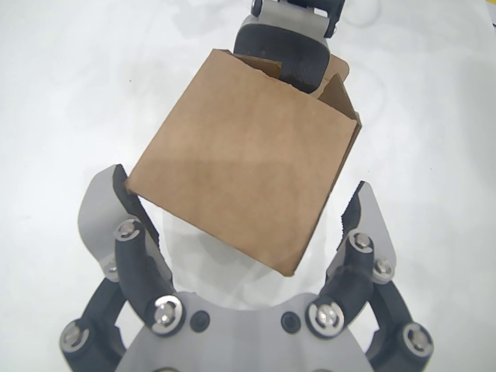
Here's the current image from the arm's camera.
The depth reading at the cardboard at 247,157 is 3.9 in.
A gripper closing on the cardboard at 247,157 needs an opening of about 3.3 in.
